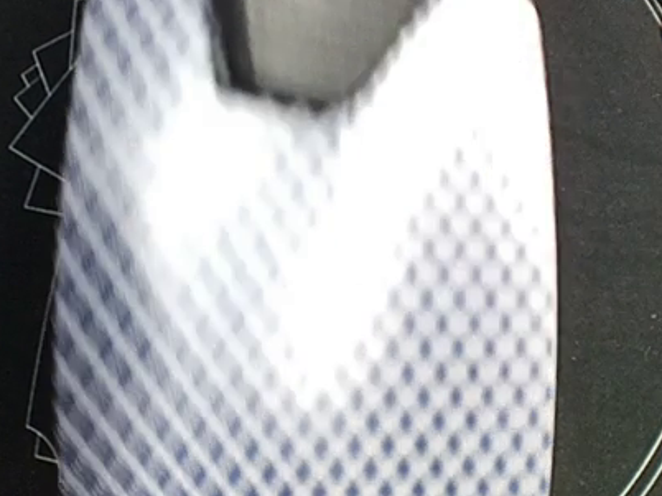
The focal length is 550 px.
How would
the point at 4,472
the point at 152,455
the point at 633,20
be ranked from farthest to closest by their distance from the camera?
the point at 633,20, the point at 4,472, the point at 152,455

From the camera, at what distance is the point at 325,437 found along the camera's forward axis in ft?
0.197

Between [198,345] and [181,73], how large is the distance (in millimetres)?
30

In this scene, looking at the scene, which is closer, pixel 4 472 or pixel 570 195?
pixel 4 472

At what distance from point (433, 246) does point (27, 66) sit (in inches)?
7.48

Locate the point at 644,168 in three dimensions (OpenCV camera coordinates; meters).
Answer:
(0.117, -0.028, 0.183)

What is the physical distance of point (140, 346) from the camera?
0.057 m

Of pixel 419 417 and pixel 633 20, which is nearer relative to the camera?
pixel 419 417

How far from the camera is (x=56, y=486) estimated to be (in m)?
0.146

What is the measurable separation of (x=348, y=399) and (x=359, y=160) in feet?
0.090

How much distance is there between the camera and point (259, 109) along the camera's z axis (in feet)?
0.196

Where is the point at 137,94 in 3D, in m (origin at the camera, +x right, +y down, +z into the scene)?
(-0.021, -0.016, 0.055)

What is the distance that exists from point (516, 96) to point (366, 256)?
2.9 centimetres

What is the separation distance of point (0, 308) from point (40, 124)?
0.068 metres

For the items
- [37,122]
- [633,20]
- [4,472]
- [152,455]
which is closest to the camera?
[152,455]

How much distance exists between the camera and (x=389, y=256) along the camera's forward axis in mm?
65

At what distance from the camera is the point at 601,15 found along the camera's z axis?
20.3cm

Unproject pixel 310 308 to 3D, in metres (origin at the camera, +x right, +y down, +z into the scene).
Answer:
(-0.002, 0.007, 0.062)

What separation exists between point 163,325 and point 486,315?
3.9 centimetres

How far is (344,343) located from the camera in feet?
0.206

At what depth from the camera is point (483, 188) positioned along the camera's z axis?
0.217 feet

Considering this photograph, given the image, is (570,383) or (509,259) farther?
(570,383)

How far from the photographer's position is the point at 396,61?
0.064 metres
